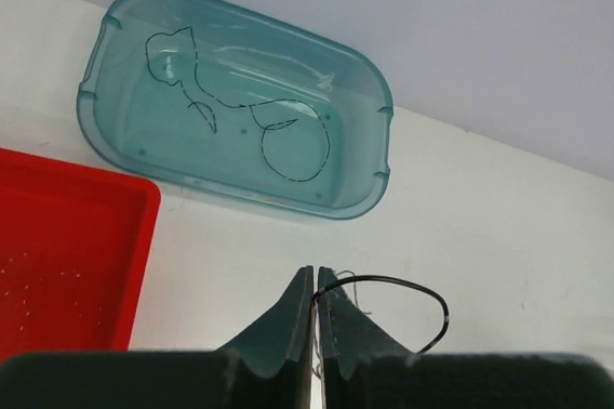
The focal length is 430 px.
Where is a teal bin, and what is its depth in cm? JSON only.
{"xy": [208, 95], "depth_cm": 57.9}
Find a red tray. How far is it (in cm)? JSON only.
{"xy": [62, 231], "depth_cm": 47.0}
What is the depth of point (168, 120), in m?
0.553
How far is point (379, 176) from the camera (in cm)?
55.0
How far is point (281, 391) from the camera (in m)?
0.044
